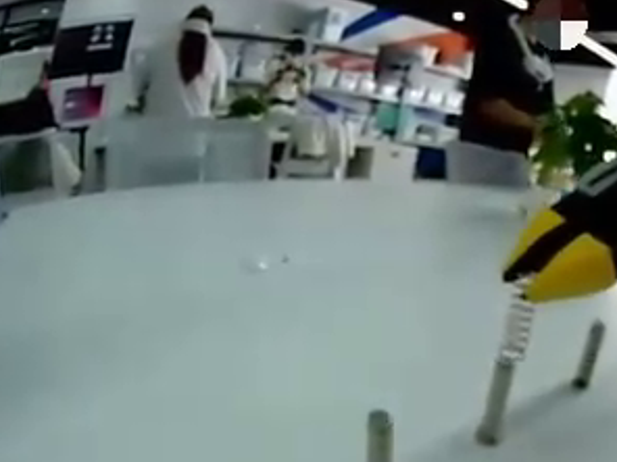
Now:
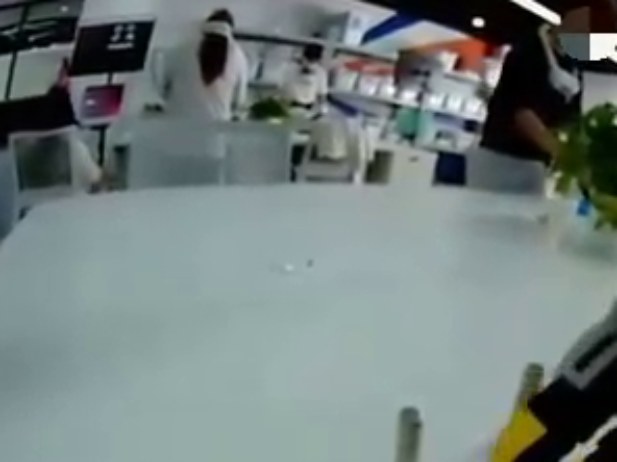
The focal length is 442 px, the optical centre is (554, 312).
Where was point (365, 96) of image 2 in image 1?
[345, 92]
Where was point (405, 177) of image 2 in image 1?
[385, 173]
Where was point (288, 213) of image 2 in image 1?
[265, 210]
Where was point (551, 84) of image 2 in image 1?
[525, 71]
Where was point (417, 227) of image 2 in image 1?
[396, 222]
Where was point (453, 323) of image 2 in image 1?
[431, 319]
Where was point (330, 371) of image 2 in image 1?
[302, 372]
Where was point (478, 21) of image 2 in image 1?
[458, 15]
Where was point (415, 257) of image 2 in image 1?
[393, 251]
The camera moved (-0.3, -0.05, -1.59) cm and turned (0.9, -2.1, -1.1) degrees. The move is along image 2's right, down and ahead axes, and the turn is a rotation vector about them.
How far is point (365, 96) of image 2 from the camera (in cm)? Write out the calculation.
Match in image 1: (345, 92)
Lens distortion: too large to triangulate
Estimated depth ≈ 396.8 cm
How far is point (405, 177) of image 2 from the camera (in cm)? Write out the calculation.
Match in image 1: (385, 173)
Lens distortion: too large to triangulate
Estimated depth ≈ 301.1 cm
